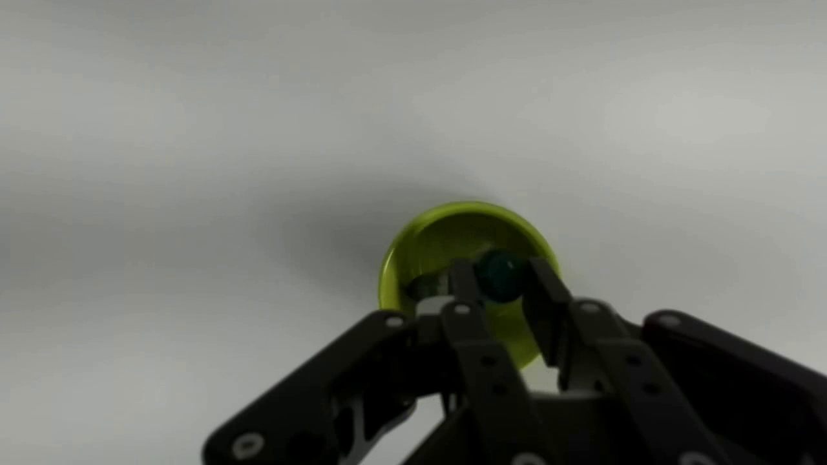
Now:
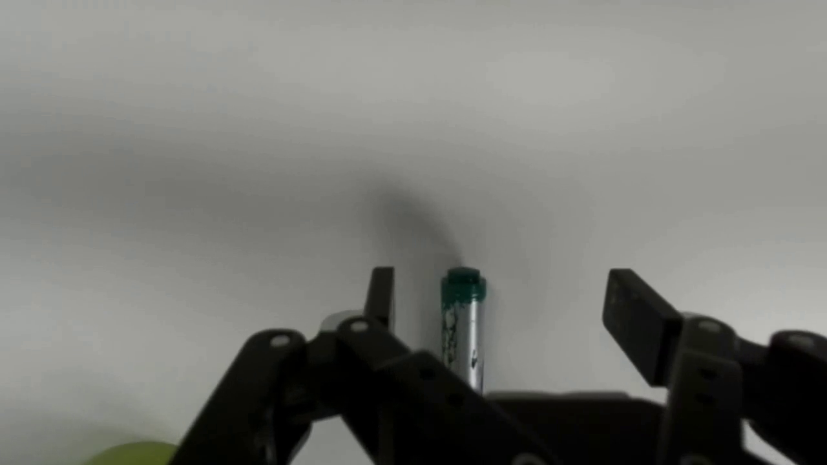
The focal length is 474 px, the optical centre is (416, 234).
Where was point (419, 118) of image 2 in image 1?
out of view
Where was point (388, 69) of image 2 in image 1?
out of view
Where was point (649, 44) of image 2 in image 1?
out of view
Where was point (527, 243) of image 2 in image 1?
[752, 20]
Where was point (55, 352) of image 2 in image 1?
[398, 136]
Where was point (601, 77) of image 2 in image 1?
out of view
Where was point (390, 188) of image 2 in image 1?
out of view
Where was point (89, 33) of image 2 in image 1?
out of view
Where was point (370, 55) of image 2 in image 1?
out of view
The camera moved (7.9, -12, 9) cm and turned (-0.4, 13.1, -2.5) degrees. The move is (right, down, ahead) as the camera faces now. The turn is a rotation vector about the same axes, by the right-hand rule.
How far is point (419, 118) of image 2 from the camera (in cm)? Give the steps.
Match in image 1: out of view, so can't triangulate
Estimated depth: about 20.1 cm
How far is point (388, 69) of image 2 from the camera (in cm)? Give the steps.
Match in image 1: out of view, so can't triangulate
Estimated depth: about 19.8 cm
